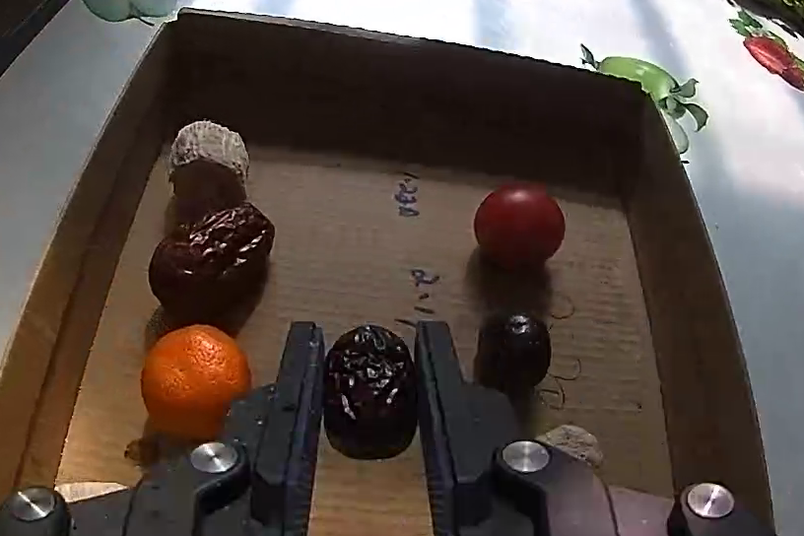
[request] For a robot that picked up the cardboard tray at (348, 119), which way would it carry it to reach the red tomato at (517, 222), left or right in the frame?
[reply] right
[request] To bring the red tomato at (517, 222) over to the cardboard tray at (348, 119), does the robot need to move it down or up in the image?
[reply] up
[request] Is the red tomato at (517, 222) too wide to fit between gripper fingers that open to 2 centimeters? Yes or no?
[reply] yes
